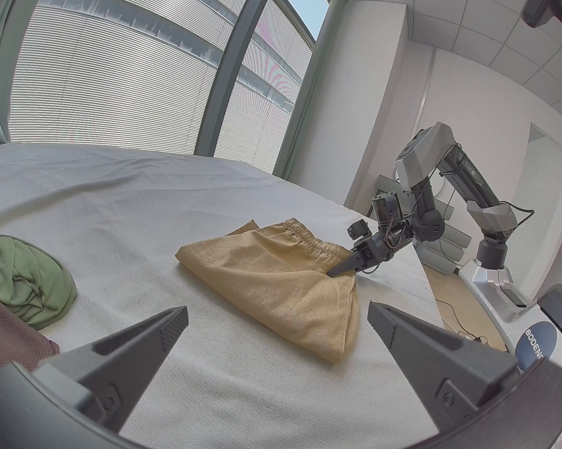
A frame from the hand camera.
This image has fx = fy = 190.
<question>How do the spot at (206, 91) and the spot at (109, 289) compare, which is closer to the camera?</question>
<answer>the spot at (109, 289)</answer>
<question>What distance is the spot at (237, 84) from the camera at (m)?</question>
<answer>1.269 m</answer>
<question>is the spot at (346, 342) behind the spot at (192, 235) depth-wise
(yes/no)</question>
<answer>no</answer>
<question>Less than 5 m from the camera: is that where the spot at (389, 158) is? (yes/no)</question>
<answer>yes</answer>
